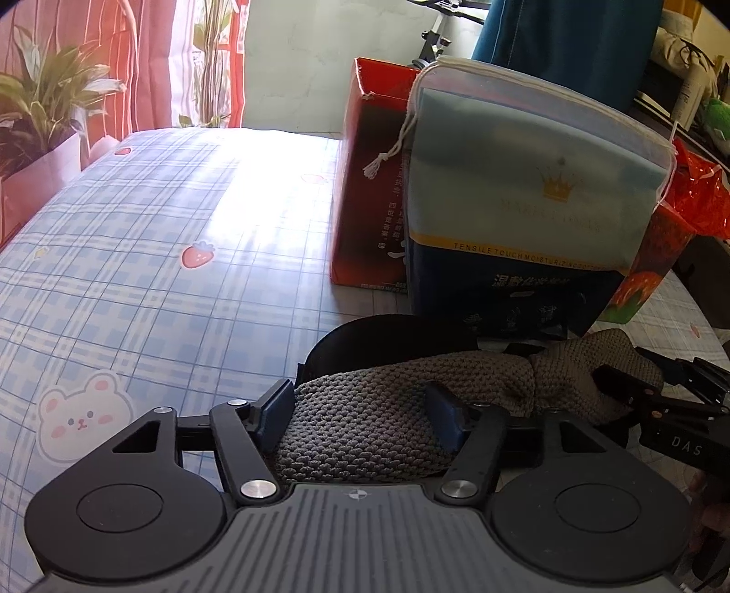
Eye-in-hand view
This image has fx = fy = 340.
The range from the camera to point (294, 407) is 136 millimetres.
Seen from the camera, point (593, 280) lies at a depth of 185 millimetres.
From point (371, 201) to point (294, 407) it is 117 millimetres.
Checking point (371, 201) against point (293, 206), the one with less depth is point (371, 201).
